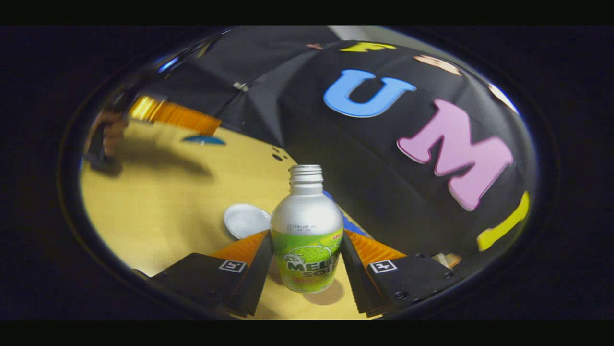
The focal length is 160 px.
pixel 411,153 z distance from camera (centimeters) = 36.3
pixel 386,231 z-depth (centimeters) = 41.1
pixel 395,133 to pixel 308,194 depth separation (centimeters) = 27.5
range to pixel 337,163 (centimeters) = 52.9
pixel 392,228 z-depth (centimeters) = 39.9
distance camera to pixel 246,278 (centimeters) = 6.1
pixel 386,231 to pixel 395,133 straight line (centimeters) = 34.8
